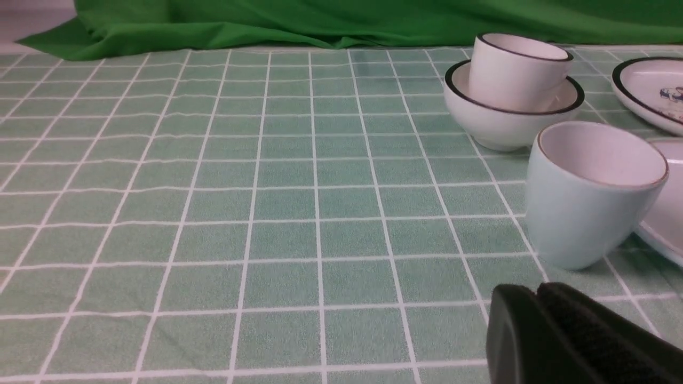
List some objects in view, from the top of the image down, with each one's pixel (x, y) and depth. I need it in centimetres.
green cloth: [101, 29], 55.6 cm
white cup: [508, 72], 37.1 cm
white plate: [651, 88], 51.7 cm
white bowl: [494, 128], 38.2 cm
white cup: [589, 185], 25.9 cm

